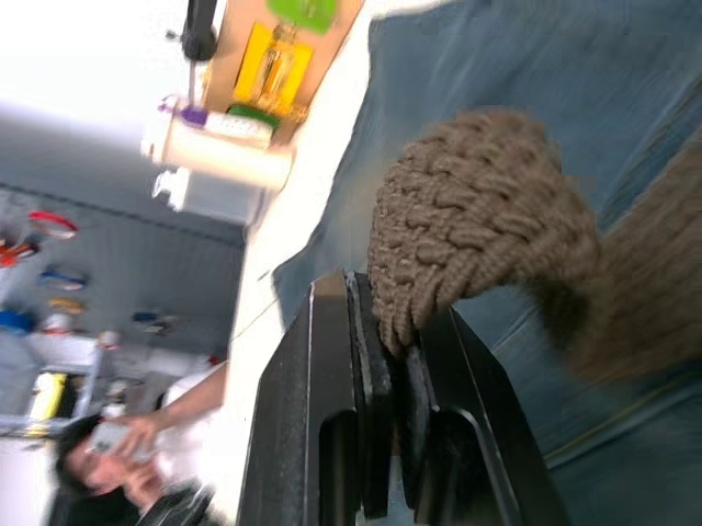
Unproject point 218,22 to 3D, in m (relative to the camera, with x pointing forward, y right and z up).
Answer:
(0.464, -0.144, 0.260)

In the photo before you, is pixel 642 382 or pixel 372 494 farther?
pixel 642 382

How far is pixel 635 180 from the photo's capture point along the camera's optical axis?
11.4cm

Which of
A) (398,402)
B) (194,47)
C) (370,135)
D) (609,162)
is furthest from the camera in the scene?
(194,47)

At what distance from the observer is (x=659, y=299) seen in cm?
9.4

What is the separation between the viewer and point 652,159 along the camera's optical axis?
11.1 cm

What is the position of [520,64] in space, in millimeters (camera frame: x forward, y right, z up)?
(178, 71, 82)

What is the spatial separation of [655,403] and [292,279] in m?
0.400

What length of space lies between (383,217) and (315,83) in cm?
51.0

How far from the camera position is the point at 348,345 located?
63mm

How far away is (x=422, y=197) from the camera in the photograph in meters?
0.065

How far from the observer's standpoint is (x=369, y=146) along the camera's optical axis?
0.362 meters

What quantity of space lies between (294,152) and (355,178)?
9.88 inches

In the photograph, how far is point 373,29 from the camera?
0.383m

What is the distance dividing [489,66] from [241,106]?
43.2 cm

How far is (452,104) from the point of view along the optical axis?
230mm

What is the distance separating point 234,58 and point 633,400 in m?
0.526

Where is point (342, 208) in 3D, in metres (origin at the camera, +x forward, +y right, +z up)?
(0.395, -0.007, 0.047)

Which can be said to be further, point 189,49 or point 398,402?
point 189,49

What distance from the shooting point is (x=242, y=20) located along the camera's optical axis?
46.4cm

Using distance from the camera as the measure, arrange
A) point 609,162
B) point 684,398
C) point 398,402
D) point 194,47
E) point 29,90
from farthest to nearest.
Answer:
point 29,90
point 194,47
point 609,162
point 684,398
point 398,402

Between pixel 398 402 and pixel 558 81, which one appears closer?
pixel 398 402

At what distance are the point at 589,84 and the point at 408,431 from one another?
0.134 meters
